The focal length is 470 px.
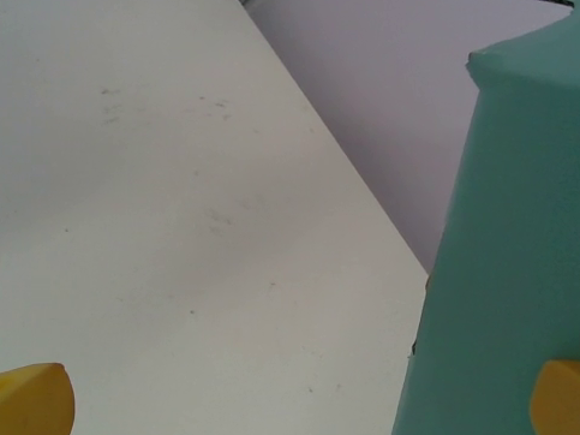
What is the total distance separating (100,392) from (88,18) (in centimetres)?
32.2

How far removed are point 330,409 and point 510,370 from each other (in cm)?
33.1

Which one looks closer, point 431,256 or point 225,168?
point 225,168

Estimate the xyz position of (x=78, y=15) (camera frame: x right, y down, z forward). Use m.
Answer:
(-0.185, -0.177, 0.409)

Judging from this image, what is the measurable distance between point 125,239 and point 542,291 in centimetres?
28.8

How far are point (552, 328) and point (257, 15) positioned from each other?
0.760m

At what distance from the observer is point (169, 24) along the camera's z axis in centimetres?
51.7

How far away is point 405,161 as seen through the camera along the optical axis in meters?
0.739

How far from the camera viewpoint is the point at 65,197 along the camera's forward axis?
309 millimetres

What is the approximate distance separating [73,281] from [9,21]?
208 mm

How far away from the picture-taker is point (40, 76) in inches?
13.49

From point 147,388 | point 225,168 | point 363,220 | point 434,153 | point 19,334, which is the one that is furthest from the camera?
point 434,153

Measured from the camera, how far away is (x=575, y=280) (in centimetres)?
8.8

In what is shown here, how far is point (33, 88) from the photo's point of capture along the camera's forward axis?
33.2 cm

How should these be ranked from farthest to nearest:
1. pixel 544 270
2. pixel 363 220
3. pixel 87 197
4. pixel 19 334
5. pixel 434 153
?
pixel 434 153
pixel 363 220
pixel 87 197
pixel 19 334
pixel 544 270

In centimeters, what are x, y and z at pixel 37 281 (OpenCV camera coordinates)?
(-14.3, 3.6, 26.7)

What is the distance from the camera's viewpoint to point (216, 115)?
49.9cm

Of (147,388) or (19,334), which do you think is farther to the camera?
(147,388)

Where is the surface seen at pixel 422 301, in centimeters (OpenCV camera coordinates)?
(18.5, 11.7, 65.7)

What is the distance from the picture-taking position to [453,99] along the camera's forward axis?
2.243 feet

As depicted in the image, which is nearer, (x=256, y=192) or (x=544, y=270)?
(x=544, y=270)

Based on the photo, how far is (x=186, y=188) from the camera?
1.325 ft

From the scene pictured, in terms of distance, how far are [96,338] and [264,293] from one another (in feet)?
0.536
